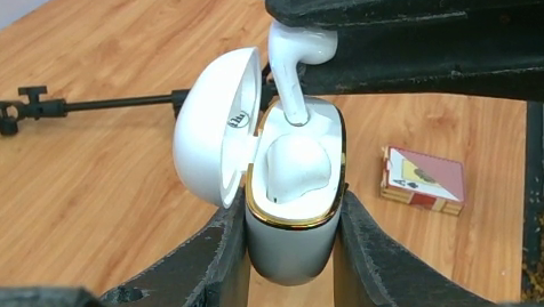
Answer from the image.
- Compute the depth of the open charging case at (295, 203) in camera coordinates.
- Approximately 10.9cm.
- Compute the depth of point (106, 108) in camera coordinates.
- Approximately 59.5cm.
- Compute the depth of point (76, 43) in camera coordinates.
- Approximately 67.5cm.
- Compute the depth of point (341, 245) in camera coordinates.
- Approximately 11.4cm.
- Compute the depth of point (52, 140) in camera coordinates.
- Approximately 55.1cm.
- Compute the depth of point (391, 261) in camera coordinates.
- Approximately 9.2cm.
